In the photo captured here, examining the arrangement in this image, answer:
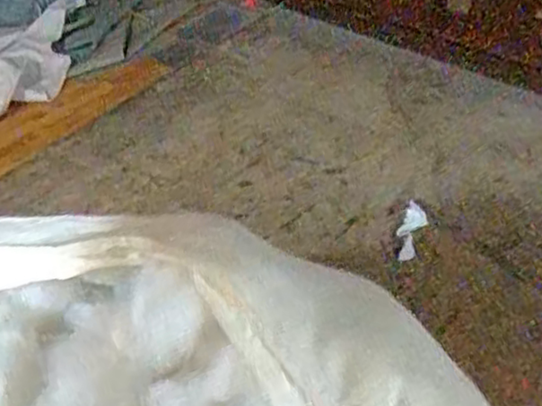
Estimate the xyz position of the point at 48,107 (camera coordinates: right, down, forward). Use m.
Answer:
(-0.393, -0.168, 1.202)

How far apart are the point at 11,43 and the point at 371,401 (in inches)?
45.68

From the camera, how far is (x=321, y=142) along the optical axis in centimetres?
115.3

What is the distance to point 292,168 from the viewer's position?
3.691 feet

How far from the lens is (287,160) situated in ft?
3.71

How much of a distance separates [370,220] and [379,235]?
0.124ft

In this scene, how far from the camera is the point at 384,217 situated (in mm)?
1048

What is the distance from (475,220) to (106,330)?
850mm

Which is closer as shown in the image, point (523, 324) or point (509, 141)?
point (523, 324)

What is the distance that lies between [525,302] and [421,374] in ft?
2.34

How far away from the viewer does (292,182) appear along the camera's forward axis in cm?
111.7

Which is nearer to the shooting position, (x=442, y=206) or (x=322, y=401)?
(x=322, y=401)

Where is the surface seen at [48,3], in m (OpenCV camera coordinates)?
(-0.403, -0.362, 1.233)

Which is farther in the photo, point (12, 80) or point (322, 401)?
point (12, 80)

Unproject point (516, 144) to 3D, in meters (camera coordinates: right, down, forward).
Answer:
(0.394, -0.094, 1.114)

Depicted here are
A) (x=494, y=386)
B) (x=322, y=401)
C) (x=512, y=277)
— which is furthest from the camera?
(x=512, y=277)

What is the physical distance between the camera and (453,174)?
108.6 centimetres

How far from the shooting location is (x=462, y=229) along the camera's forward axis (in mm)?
1007

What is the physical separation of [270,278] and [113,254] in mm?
63

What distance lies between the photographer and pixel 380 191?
1092 millimetres

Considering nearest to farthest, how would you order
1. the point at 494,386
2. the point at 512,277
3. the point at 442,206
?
the point at 494,386, the point at 512,277, the point at 442,206

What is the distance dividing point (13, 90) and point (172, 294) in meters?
1.04

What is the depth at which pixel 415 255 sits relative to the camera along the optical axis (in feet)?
3.22
